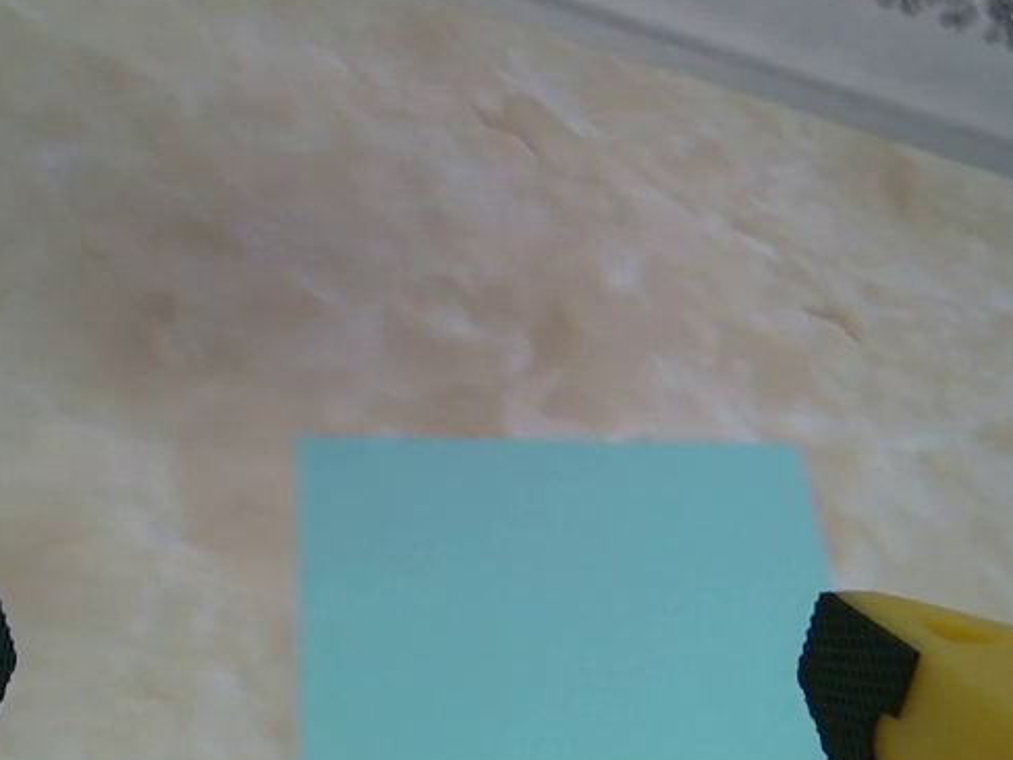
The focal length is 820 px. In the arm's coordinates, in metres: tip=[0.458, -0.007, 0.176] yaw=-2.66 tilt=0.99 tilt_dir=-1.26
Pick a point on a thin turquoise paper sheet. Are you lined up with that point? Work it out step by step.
Thin turquoise paper sheet: at (553, 632)
Spot straight below the gripper: (263, 718)
Gap right in the picture ~ 0.089 m
Gap up in the picture ~ 0.026 m
Picture right, in the arm's axes = (cos(yaw), sin(yaw)) = (cos(-2.66), sin(-2.66)) = (-0.886, -0.463)
Picture up, in the arm's axes = (-sin(yaw), cos(yaw)) = (0.463, -0.886)
Move = gap right * picture right + gap up * picture up = 0.089 * (-0.886, -0.463) + 0.026 * (0.463, -0.886) = (-0.067, -0.064) m
Target = tip + move = (0.458, -0.007) + (-0.067, -0.064) = (0.391, -0.071) m
Length of the move = sqrt((-0.067)**2 + (-0.064)**2) = 0.093 m
Lined up (within 0.02 m)? 0.093 >= 0.02, so no
